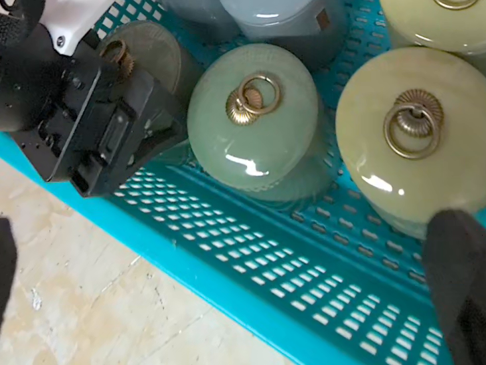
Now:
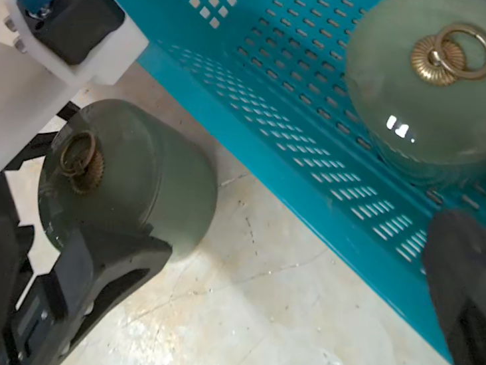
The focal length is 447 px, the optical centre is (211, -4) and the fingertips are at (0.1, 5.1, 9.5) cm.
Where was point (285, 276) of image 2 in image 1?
[193, 330]
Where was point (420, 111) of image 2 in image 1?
[245, 149]
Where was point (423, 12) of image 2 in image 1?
[232, 70]
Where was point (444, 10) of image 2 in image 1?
[245, 65]
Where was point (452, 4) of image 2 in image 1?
[250, 59]
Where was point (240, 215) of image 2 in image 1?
[149, 287]
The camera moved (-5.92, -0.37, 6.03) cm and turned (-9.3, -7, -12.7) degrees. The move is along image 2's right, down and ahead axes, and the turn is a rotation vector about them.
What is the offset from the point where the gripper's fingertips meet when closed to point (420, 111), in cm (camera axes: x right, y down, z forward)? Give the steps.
Same point in image 1: (245, 149)
Lens distortion: small
Corrected for the turn = (245, 149) rotated by (9.3, 7, 12.7) degrees = (272, 83)
Shift in x = 272 - 420 = -148 px
Pixels from centre = 272 - 211 = 61 px
Depth = (focal length * move right - pixels from centre * move ahead) / shift = (447 * (-5.92) - 61 * 6.03) / (-148) = (-2646.24 - 367.83) / (-148) = -3014.07 / (-148) = 20.4 cm
Right of the camera: about 9.6 cm
Down from the camera: about 4.9 cm
Offset = (right, down, depth) - fingertips = (9.6, 4.9, 20.4) - (0.1, 5.1, 9.5) = (9.5, -0.2, 10.9) cm
Between the fingers? no
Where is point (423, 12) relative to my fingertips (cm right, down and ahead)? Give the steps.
Same point in image 1: (232, 70)
Lens distortion: small
Corrected for the turn = (232, 70) rotated by (9.3, 7, 12.7) degrees = (277, 7)
Shift in x = 277 - 423 = -146 px
Pixels from centre = 277 - 211 = 66 px
Depth = (focal length * move right - pixels from centre * move ahead) / shift = (447 * (-5.92) - 66 * 6.03) / (-146) = (-2646.24 - 397.98) / (-146) = -3044.22 / (-146) = 20.9 cm
Right of the camera = (x - centre x) * depth / focal length = (423 - 211) * 20.9 / 447 = 9.9 cm
Down from the camera = (y - centre y) * depth / focal length = (12 - (-4)) * 20.9 / 447 = 0.7 cm
Offset = (right, down, depth) - fingertips = (9.9, 0.7, 20.9) - (0.1, 5.1, 9.5) = (9.8, -4.4, 11.4) cm
Between the fingers? no
